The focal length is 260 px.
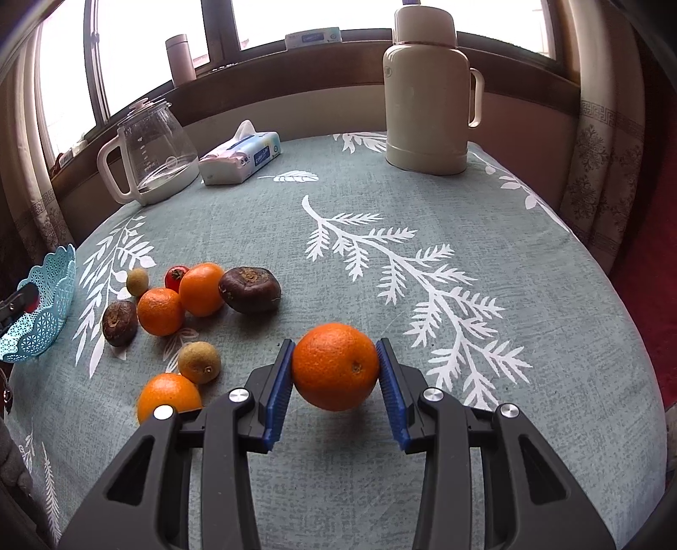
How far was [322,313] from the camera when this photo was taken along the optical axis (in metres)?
0.173

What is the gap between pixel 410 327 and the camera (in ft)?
0.514

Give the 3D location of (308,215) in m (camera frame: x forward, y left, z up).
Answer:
(0.258, 0.028, 0.065)

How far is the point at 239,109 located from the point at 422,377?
2.168 feet

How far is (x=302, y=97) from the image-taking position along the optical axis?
19.27 inches

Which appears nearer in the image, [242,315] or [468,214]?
[242,315]

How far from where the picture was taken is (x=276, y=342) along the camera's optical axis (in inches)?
6.33

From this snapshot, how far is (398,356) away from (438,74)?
1.039 feet

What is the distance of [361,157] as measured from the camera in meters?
0.376

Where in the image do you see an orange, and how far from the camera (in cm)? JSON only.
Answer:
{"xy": [335, 366], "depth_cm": 9.7}

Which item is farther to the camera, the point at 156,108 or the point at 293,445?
the point at 156,108

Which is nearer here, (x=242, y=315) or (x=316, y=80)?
(x=242, y=315)

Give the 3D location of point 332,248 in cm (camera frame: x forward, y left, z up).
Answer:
(21.8, 0.3, 2.6)

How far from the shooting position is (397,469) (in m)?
0.098

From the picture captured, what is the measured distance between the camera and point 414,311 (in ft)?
0.542

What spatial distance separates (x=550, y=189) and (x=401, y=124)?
677 mm

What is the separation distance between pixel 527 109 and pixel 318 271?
740 mm

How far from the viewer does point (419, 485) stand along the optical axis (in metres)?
0.089
